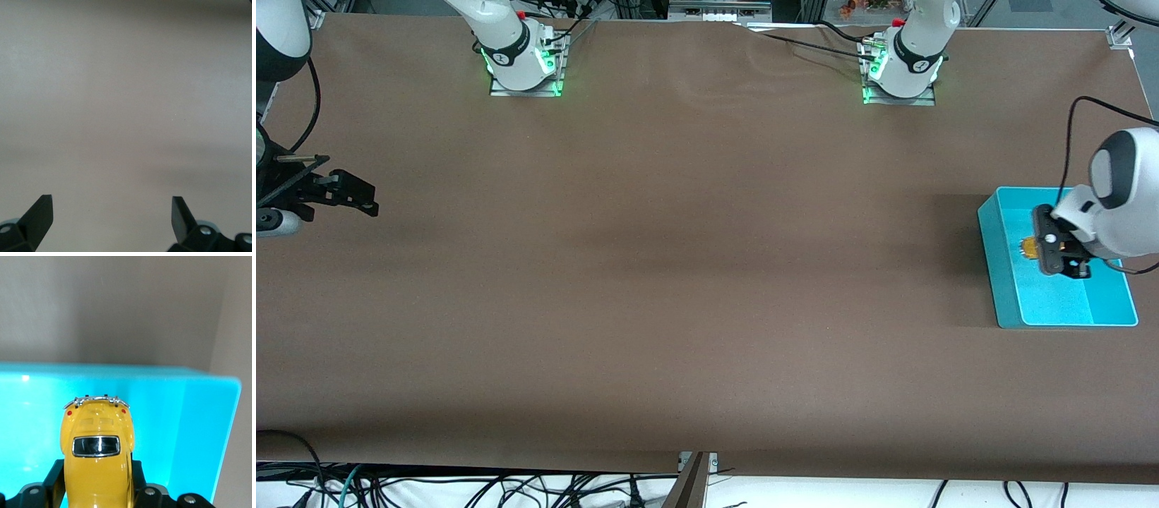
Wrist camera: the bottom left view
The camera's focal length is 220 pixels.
Given point (184,367) and point (81,507), return the one farther from the camera. Reply in plain English.
Probably point (184,367).

What's the depth to the car at (97,469)? Reply in plain English.
Its depth is about 118 mm.

Would you say point (134,480) lies more than 80 mm from where the camera is?
yep

Figure out whether point (103,310) or point (117,424) is nearer the camera. Reply in plain English.
Going with point (117,424).

